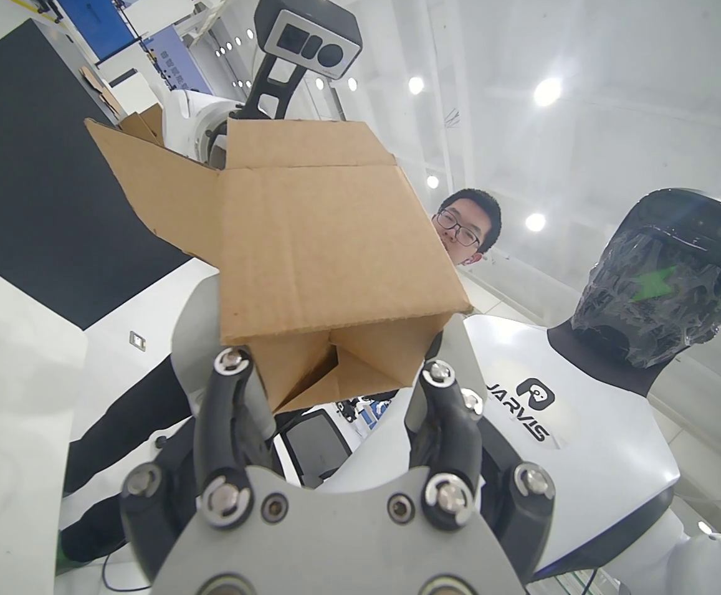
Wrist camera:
Q: Depth estimate for the carton at (326, 248), please.
A: roughly 0.3 ft
Q: Depth estimate for point (515, 227), please.
A: roughly 14.0 ft
Q: Depth estimate for point (582, 25), please.
A: roughly 8.0 ft
Q: Depth estimate for point (505, 248), please.
A: roughly 15.2 ft
Q: Depth estimate for point (293, 185), please.
A: roughly 0.4 ft
Q: Depth estimate for point (635, 39), please.
A: roughly 7.3 ft
